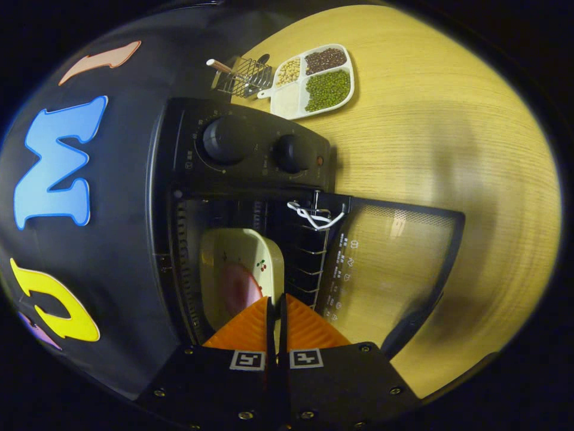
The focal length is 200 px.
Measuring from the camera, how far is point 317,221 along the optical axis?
0.169 m

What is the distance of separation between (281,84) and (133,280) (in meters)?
0.577

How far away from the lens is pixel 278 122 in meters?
0.144

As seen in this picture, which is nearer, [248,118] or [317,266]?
[248,118]

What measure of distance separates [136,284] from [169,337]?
0.200 meters

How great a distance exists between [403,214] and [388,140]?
86 mm

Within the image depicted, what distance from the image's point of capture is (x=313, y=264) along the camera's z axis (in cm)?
18.0

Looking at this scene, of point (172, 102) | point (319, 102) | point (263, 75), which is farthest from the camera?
point (263, 75)

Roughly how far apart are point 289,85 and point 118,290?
0.628 meters

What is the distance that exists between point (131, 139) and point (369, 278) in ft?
1.756

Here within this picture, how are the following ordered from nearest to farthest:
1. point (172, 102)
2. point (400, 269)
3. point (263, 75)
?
point (172, 102) → point (400, 269) → point (263, 75)

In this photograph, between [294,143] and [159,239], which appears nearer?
[159,239]

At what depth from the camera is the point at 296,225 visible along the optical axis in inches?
7.33

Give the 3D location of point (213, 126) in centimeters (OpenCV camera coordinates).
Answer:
(-4.5, -6.4, 10.2)

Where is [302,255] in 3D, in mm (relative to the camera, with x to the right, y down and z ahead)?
(16, 45, 187)

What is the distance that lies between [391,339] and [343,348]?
162 millimetres

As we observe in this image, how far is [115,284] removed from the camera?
0.307 meters

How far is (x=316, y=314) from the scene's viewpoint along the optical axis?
0.106 meters

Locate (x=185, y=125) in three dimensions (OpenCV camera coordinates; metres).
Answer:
(-0.063, -0.065, 0.096)

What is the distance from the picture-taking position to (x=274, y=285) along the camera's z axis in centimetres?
13.0

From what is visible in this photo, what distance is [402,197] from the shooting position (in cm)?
16.2

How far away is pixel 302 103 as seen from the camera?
0.221 meters

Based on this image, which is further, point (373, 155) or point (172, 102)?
point (373, 155)
